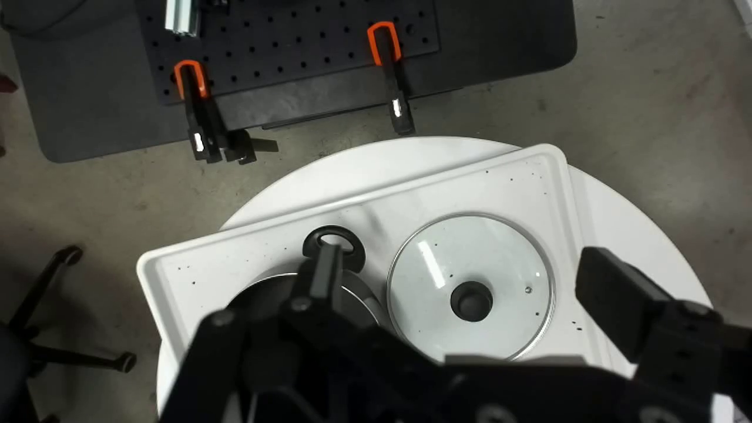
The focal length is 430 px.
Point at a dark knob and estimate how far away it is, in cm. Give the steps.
Location: (471, 300)
Edge pixels: (451, 294), (491, 308)
Size in pixels = sqrt((491 - 451)^2 + (308 - 294)^2) = 42 px
Actual size: about 5.8 cm
Depth = focal length * actual size / size in pixels = 430 * 5.8 / 42 = 59.4 cm
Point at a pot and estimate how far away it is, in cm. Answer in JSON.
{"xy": [265, 294], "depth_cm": 67.7}
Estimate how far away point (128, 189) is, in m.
1.53
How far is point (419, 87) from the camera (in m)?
0.45
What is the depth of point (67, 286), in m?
1.61
